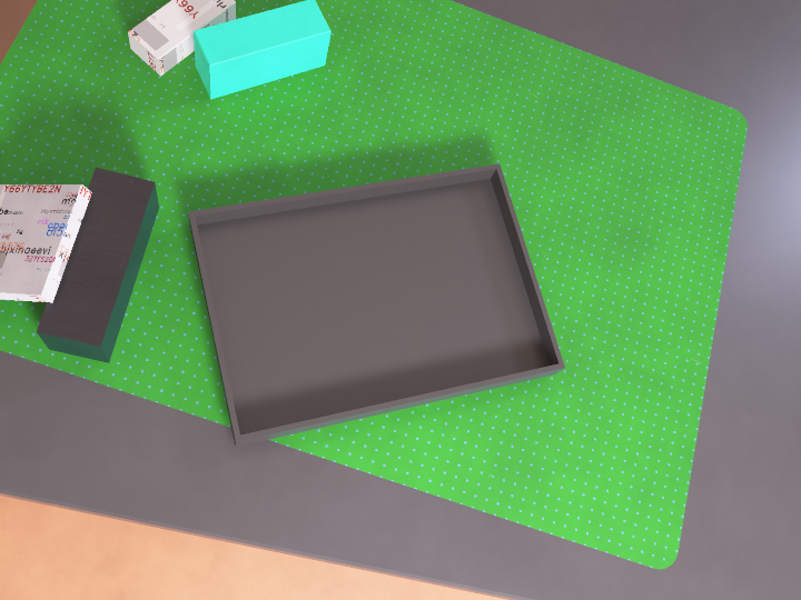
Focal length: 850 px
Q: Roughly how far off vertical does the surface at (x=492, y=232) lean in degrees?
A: roughly 90 degrees
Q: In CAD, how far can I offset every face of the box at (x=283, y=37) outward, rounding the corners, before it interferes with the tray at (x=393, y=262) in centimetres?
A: roughly 9.5 cm
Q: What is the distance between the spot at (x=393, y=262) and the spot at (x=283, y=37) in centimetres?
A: roughly 17.8 cm
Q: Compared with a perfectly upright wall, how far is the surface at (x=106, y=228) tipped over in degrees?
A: roughly 90 degrees
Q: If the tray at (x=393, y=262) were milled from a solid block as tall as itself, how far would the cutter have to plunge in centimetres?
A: roughly 1.6 cm
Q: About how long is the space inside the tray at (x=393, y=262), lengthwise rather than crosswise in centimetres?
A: roughly 22.1 cm
